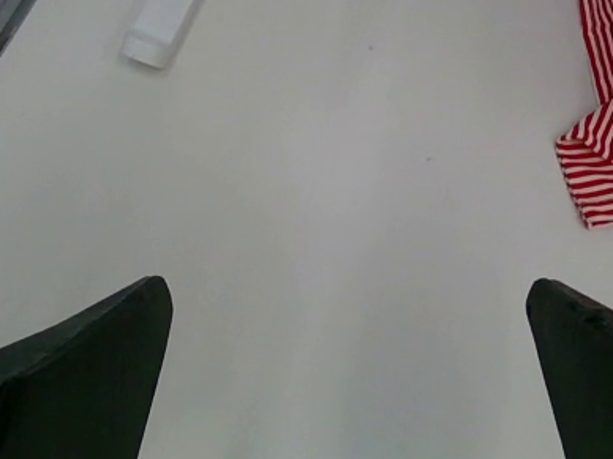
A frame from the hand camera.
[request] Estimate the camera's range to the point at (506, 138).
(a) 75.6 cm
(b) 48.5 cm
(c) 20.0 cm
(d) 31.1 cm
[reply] b
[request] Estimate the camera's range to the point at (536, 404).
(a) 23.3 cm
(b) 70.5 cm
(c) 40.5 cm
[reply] c
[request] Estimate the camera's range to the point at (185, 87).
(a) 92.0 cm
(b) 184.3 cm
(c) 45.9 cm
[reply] c
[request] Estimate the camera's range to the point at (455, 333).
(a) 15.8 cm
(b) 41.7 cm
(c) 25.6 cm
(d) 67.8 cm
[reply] b
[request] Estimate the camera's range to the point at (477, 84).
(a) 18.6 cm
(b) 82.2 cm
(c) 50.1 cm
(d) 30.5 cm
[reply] c
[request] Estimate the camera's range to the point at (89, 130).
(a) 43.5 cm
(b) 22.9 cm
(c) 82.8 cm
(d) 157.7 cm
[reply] a
